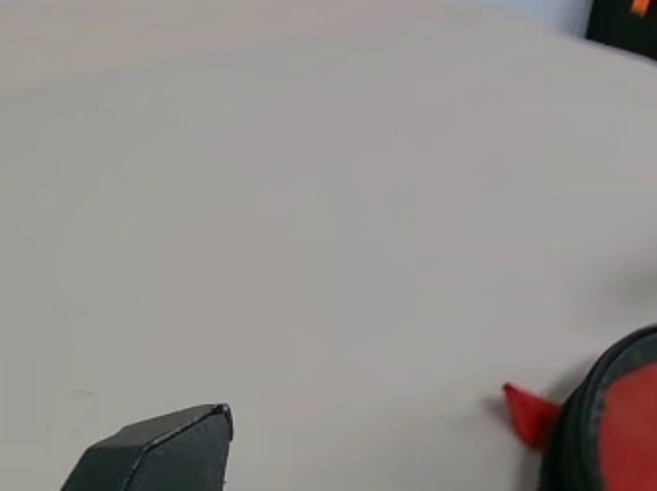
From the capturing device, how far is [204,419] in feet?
0.313

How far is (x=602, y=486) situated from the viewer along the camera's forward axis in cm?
19.8

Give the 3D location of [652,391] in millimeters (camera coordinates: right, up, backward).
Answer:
(107, -48, -245)

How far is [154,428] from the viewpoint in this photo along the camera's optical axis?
3.51 inches

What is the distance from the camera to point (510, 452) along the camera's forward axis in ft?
0.780

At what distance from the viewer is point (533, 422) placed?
241 mm

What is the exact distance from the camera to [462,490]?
0.223 metres

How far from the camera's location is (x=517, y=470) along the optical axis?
0.756ft

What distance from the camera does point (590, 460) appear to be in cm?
20.2

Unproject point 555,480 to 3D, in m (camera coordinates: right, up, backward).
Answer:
(0.064, -0.067, -0.210)

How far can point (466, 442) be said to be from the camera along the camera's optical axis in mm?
241
